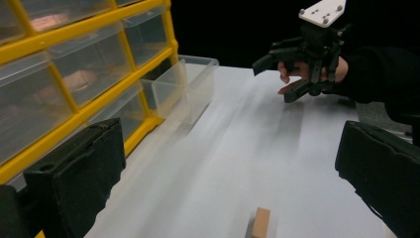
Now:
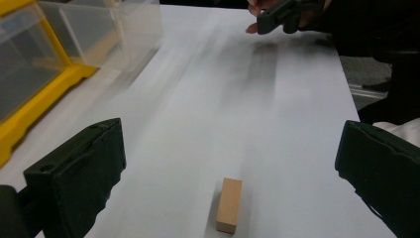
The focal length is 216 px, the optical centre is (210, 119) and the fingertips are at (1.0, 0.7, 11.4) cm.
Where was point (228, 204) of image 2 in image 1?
[260, 226]
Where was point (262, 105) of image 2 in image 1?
[288, 153]
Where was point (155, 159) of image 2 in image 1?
[206, 190]
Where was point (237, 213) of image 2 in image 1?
[266, 234]
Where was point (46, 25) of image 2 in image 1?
[141, 93]
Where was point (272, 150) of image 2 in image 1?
[296, 189]
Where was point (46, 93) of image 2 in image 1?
[134, 136]
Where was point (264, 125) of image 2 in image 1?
[290, 169]
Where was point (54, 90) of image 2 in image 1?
[139, 134]
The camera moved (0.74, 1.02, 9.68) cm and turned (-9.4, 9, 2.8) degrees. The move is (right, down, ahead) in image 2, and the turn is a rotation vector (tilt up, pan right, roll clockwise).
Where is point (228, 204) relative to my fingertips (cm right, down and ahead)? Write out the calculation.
Same point in image 1: (260, 226)
Lens distortion: small
Without the rotation = (260, 226) rotated by (9.4, -9, -2.8) degrees = (227, 181)
Disparity in y = 181 − 204 = -23 px
Pixels from centre = 181 − 119 = 62 px
Depth = (focal length × move down − pixels from centre × move ahead) ÷ disparity = (216 × 1.02 − 62 × 9.68) ÷ (-23) = (220.32 − 600.16) ÷ (-23) = -379.84 ÷ (-23) = 16.5 cm
Right of the camera = (x − centre x) × depth ÷ focal length = (228 − 210) × 16.5 ÷ 216 = 1.4 cm
Down from the camera = (y − centre y) × depth ÷ focal length = (204 − 119) × 16.5 ÷ 216 = 6.5 cm
Offset = (right, down, depth) − fingertips = (1.4, 6.5, 16.5) − (1.0, 0.7, 11.4) = (0.4, 5.8, 5.1) cm
Between the fingers? no
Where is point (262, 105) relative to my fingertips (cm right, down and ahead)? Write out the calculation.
Same point in image 1: (288, 153)
Lens distortion: small, but the point shifts too little to triangulate reliably
Estimated depth ≈ 27.0 cm
Right of the camera = (x − centre x) × depth ÷ focal length = (262 − 210) × 27.0 ÷ 216 = 6.5 cm
Down from the camera = (y − centre y) × depth ÷ focal length = (105 − 119) × 27.0 ÷ 216 = -1.8 cm
Offset = (right, down, depth) − fingertips = (6.5, -1.8, 27.0) − (1.0, 0.7, 11.4) = (5.5, -2.5, 15.6) cm
Between the fingers? no
